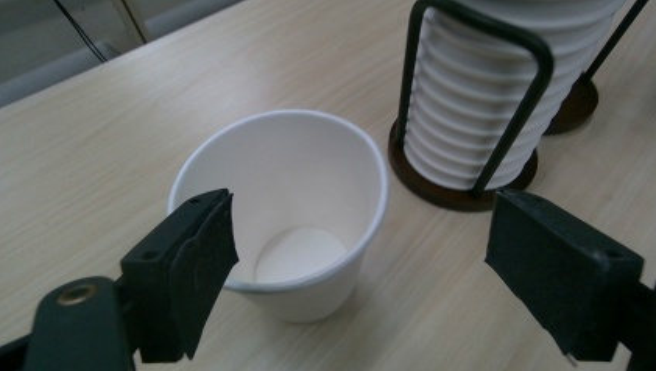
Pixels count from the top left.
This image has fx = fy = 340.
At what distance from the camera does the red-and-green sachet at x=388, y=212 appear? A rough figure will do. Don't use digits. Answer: Can't see any red-and-green sachet
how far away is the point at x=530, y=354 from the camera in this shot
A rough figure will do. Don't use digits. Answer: One hundred seventy-six millimetres
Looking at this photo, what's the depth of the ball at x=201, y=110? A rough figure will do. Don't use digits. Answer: Not in this picture
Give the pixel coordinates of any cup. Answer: x=287, y=201
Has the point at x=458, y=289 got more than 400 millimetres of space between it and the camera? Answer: Nope
